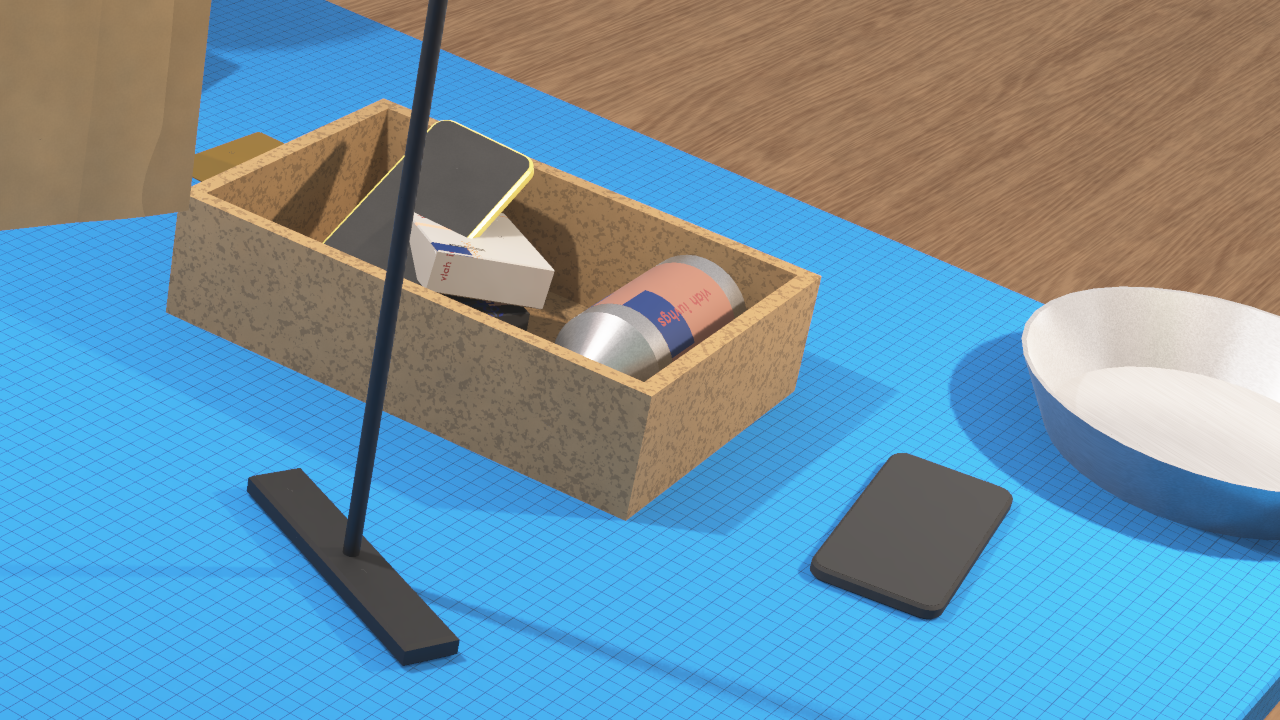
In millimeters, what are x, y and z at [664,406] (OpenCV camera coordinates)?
(13, 24, 1468)

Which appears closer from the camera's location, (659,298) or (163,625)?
(163,625)

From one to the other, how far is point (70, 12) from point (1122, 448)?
676 mm

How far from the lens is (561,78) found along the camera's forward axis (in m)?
3.685

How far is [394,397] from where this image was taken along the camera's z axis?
152.9 centimetres

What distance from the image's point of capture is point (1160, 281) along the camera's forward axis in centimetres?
346.3

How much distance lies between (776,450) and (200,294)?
0.330 metres

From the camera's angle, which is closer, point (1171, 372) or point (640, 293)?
point (640, 293)

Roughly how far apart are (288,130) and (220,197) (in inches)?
10.45

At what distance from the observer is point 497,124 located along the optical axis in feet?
6.241

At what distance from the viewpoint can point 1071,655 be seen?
1.444m

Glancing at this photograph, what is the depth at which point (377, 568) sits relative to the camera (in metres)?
1.376

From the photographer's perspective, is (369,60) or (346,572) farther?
(369,60)

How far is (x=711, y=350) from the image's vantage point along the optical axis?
1503 mm

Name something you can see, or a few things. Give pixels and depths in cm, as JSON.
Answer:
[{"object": "box", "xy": [480, 263], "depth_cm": 157.0}]

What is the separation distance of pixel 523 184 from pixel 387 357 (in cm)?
31.1

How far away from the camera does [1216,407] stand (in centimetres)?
171.5

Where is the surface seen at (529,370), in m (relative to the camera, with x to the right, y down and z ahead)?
(-0.057, 0.005, 1.479)
